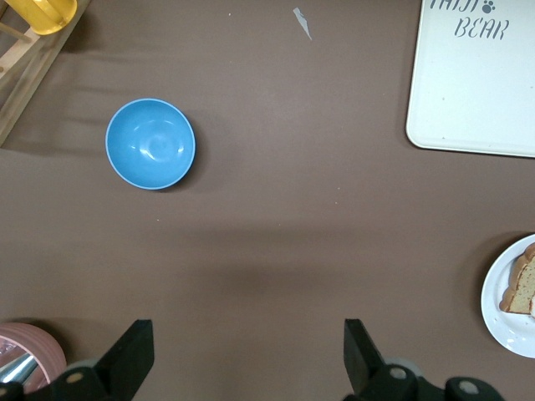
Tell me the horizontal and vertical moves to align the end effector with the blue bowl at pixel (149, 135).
18.7cm to the left, 14.1cm up
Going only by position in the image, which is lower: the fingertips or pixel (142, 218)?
The fingertips
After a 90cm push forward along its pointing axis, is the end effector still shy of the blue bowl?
No
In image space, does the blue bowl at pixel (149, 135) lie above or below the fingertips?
Above
